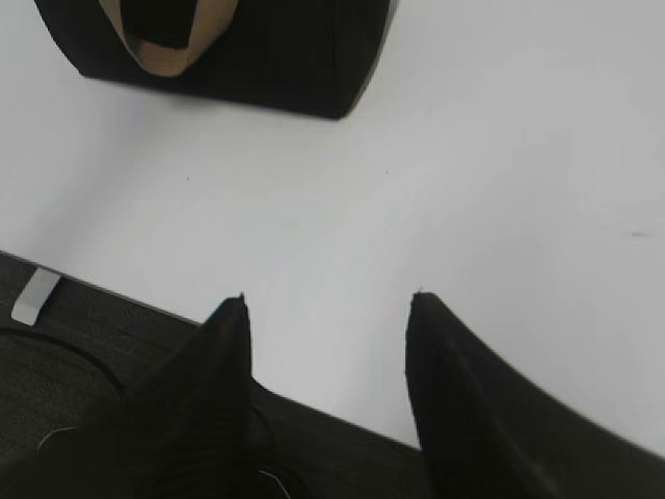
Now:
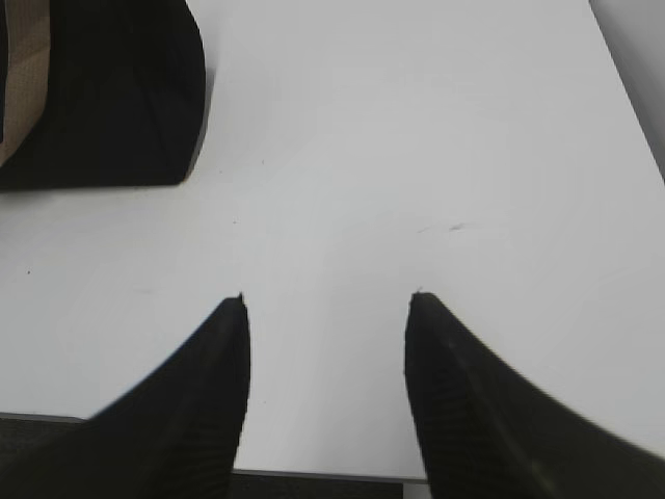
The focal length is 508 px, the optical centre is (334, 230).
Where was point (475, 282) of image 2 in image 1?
[643, 305]
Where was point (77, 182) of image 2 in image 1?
[245, 98]
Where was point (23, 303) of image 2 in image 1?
[181, 207]
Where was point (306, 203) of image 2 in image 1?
[467, 168]
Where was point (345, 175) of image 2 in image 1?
[518, 144]
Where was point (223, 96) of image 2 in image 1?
[403, 26]
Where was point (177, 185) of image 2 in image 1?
[337, 120]
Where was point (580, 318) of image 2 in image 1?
out of view
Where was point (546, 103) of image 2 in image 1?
out of view
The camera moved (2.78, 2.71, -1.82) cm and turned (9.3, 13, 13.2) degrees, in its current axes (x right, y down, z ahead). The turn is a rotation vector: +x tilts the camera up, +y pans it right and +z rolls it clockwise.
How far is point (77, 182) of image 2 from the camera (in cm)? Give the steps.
Match in image 1: (245, 98)
Lens distortion: small
Without the rotation = (245, 98) rotated by (-9.3, -13, -13.2) degrees = (103, 215)
Disparity in y = 215 - 182 = 33 px
Pixels from centre = 215 - 230 = -15 px
Depth = (focal length · move down - pixels from centre · move ahead) / disparity = (508 · 2.71 - (-15) · (-1.82)) / 33 = (1376.68 - 27.3) / 33 = 1349.38 / 33 = 40.9 cm
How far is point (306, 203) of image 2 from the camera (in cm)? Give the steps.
Match in image 1: (467, 168)
Lens distortion: small
Without the rotation = (467, 168) rotated by (-9.3, -13, -13.2) degrees = (341, 236)
Disparity in x = 341 - 306 = 35 px
Pixels from centre = 341 - 334 = 7 px
Depth = (focal length · move right - pixels from centre · move ahead) / disparity = (508 · 2.78 - 7 · (-1.82)) / 35 = (1412.24 - (-12.74)) / 35 = 1424.98 / 35 = 40.7 cm
